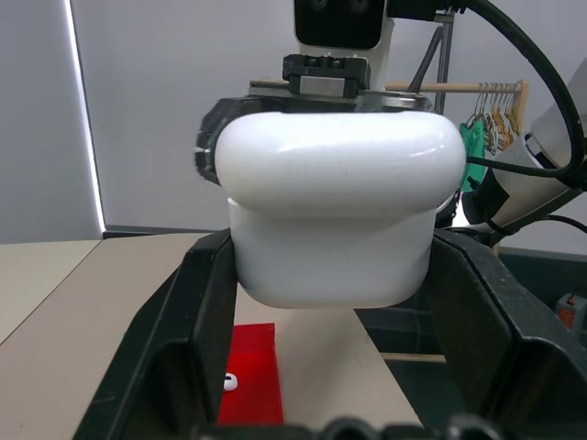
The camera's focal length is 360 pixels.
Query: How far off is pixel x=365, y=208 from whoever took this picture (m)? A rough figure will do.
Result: 0.07 metres
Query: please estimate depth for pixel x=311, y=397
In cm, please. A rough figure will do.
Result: 29 centimetres
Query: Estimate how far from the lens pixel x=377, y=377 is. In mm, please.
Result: 307 millimetres
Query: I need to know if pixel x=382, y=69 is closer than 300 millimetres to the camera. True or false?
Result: true
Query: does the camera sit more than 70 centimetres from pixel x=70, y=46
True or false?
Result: true
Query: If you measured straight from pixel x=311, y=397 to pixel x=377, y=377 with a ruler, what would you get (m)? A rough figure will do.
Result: 0.06 metres
